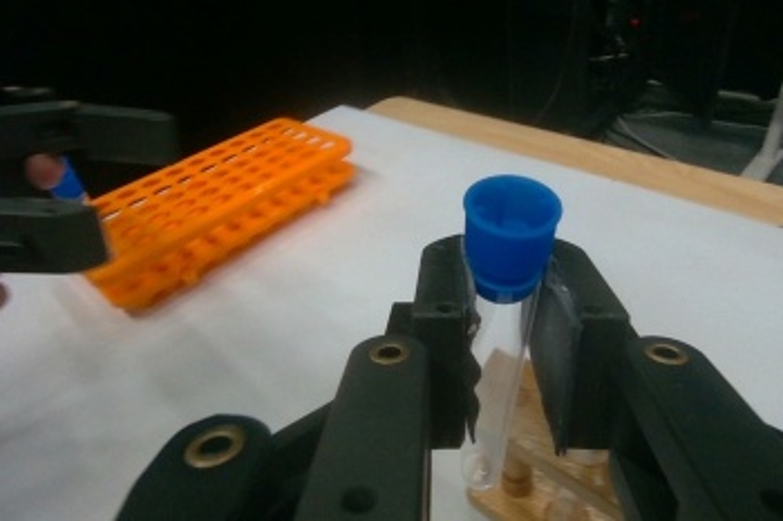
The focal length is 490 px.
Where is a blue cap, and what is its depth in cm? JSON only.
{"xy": [513, 206], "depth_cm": 7.2}
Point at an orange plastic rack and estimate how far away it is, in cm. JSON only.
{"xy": [184, 218], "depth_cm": 38.5}
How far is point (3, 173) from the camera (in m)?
0.205
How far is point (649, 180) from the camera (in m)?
0.475
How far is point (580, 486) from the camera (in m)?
0.156
